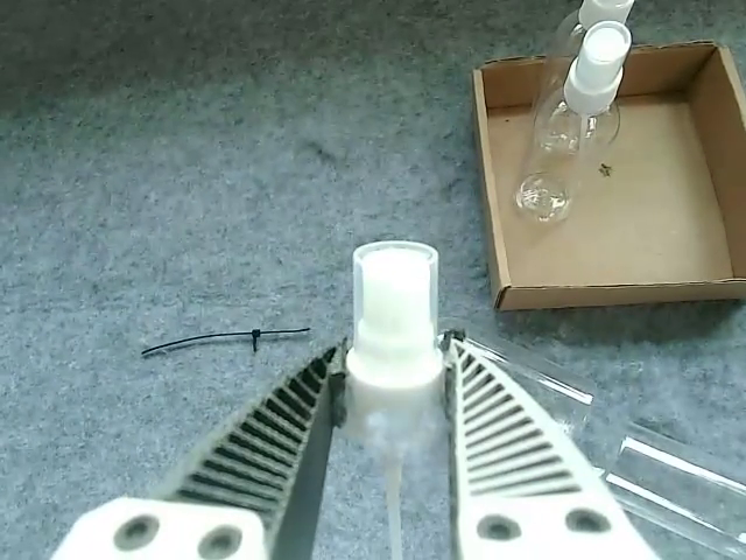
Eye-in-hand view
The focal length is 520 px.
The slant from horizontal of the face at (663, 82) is 84 degrees.
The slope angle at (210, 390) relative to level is 0 degrees.
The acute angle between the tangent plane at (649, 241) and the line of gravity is 90 degrees.
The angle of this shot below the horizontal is 69 degrees.
